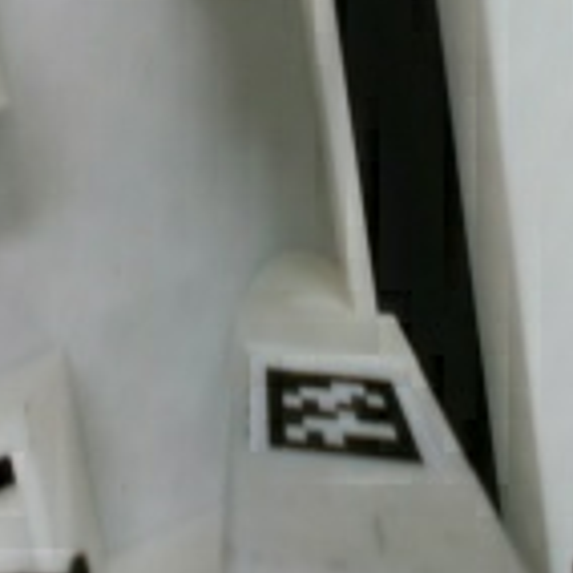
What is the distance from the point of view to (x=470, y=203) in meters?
0.142

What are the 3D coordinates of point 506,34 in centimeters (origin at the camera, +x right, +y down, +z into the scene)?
(4.0, -2.6, 11.5)

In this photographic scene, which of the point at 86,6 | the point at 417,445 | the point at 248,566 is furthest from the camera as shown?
the point at 86,6

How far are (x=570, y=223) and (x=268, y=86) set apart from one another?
63 mm

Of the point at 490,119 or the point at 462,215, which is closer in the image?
the point at 490,119

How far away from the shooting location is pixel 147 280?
14.3cm

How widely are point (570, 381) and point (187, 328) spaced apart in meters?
0.081

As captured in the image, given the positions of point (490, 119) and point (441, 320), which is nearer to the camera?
point (490, 119)

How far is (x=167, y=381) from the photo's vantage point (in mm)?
147

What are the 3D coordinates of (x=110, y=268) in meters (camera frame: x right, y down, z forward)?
(-0.039, -0.002, 0.142)

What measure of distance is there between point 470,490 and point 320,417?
0.068ft

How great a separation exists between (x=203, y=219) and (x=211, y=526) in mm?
39

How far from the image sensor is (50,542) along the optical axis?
12.3cm

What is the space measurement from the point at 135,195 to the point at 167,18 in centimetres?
2.3

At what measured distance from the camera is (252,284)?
0.465ft

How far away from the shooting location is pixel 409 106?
14.4 centimetres

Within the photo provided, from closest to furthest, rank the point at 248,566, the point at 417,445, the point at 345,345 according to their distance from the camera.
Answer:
the point at 248,566 → the point at 417,445 → the point at 345,345

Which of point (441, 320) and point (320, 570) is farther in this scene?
point (441, 320)

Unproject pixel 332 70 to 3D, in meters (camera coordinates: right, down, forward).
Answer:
(0.008, -0.022, 0.114)

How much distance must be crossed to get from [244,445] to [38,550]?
0.063 m

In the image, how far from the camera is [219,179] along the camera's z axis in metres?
0.141

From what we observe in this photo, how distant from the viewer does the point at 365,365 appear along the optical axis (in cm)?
10.3

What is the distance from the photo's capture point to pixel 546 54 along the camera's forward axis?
115 mm
